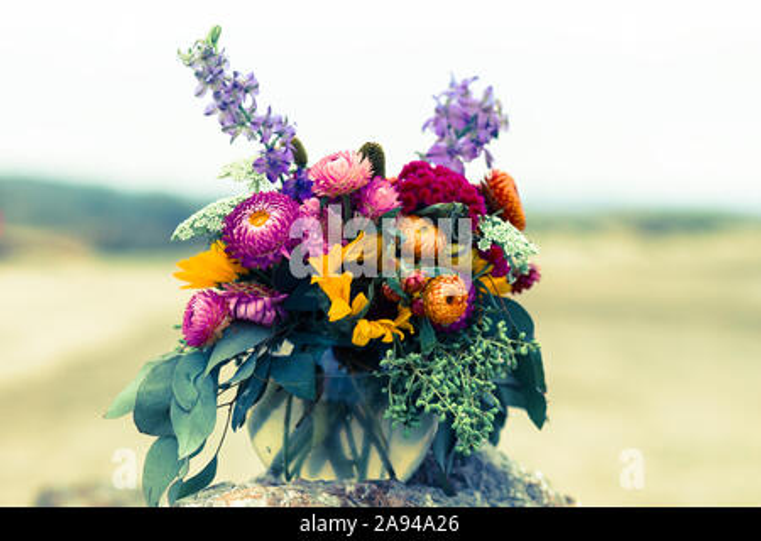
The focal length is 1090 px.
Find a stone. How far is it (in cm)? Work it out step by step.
Location: (420, 491)
Opposite edges: (176, 504), (572, 497)
Size in the image = √((572 − 176)² + (504 − 497)²) = 396 px
Real size ≈ 38.2 cm
Distance from the camera = focal length × real size / size in the image = 1090 × 38.2 / 396 = 105.1 cm
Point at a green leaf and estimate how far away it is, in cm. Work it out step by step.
Location: (195, 418)
Opposite edges: (180, 457), (212, 376)
Size in the image = √((212 − 180)² + (457 − 376)²) = 87 px
Real size ≈ 7.4 cm
Distance from the camera = focal length × real size / size in the image = 1090 × 7.4 / 87 = 92.7 cm
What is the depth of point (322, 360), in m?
0.963
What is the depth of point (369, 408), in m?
0.966
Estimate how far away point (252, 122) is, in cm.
92.9
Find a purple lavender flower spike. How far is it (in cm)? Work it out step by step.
Location: (464, 125)
Opposite edges: (445, 166), (476, 78)
Size in the image = √((476 − 445)² + (166 − 78)²) = 93 px
Real size ≈ 8.9 cm
Distance from the camera = focal length × real size / size in the image = 1090 × 8.9 / 93 = 104.3 cm
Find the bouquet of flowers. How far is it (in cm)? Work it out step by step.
Location: (344, 301)
Opposite edges: (144, 487), (506, 125)
Size in the image = √((506 − 144)² + (487 − 125)²) = 512 px
Real size ≈ 44.2 cm
Distance from the camera = focal length × real size / size in the image = 1090 × 44.2 / 512 = 94.1 cm
